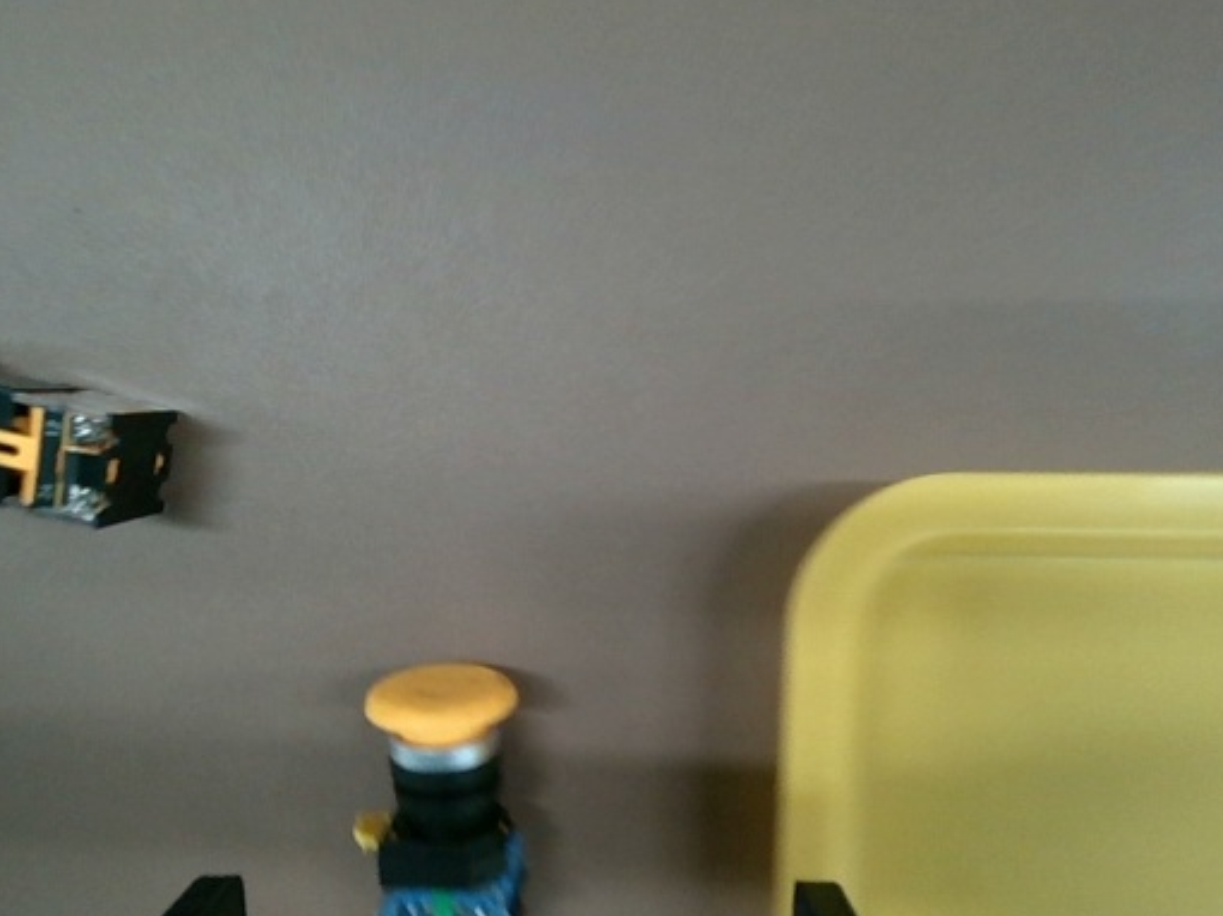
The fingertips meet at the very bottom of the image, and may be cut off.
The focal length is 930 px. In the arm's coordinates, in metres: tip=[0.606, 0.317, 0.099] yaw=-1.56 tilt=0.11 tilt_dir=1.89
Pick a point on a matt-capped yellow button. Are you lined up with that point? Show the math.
Matt-capped yellow button: at (437, 706)
Spot straight below the gripper: (584, 727)
Gap right in the image ~ -0.035 m
Gap up in the image ~ 0.013 m
Image right, in the arm's axes = (cos(yaw), sin(yaw)) = (cos(-1.56), sin(-1.56)) = (0.011, -1.000)
Image up, in the arm's axes = (-sin(yaw), cos(yaw)) = (1.000, 0.011)
Move = gap right * image right + gap up * image up = -0.035 * (0.011, -1.000) + 0.013 * (1.000, 0.011) = (0.013, 0.035) m
Target = tip + move = (0.606, 0.317) + (0.013, 0.035) = (0.619, 0.352) m
Distance to move = sqrt(0.013**2 + 0.035**2) = 0.037 m
Lined up (within 0.02 m)? 0.037 >= 0.02, so no
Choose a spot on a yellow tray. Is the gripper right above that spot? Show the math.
Yellow tray: at (1068, 701)
Spot straight below the gripper: (584, 727)
Gap right in the image ~ 0.131 m
Gap up in the image ~ 0.010 m
Image right, in the arm's axes = (cos(yaw), sin(yaw)) = (cos(-1.56), sin(-1.56)) = (0.011, -1.000)
Image up, in the arm's axes = (-sin(yaw), cos(yaw)) = (1.000, 0.011)
Move = gap right * image right + gap up * image up = 0.131 * (0.011, -1.000) + 0.010 * (1.000, 0.011) = (0.011, -0.131) m
Target = tip + move = (0.606, 0.317) + (0.011, -0.131) = (0.617, 0.186) m
Distance to move = sqrt(0.011**2 + (-0.131)**2) = 0.131 m
Lined up (within 0.02 m)? 0.131 >= 0.02, so no
